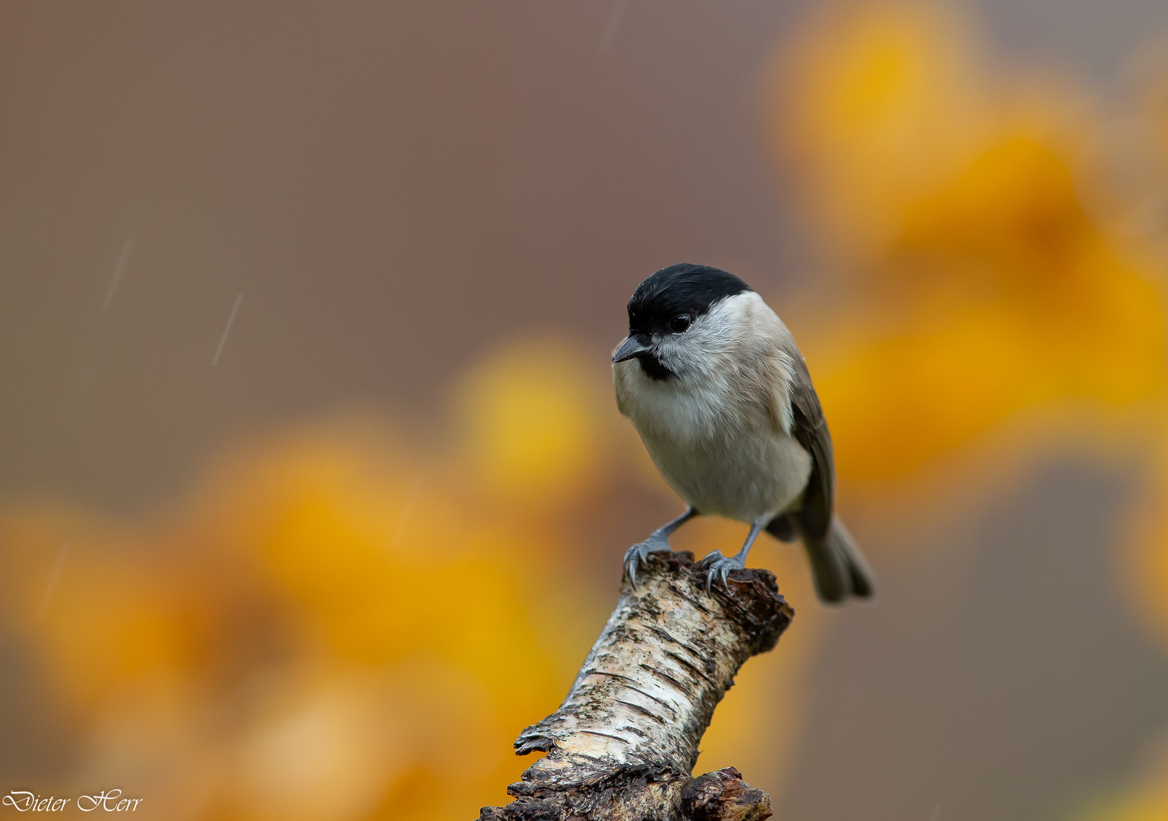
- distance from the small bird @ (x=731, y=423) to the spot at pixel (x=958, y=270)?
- about 68 mm
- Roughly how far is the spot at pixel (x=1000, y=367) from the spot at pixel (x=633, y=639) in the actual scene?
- about 90 mm
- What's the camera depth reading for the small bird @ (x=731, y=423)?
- about 288 mm
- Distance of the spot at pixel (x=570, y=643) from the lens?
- about 234 mm
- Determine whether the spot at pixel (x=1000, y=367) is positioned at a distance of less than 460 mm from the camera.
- yes
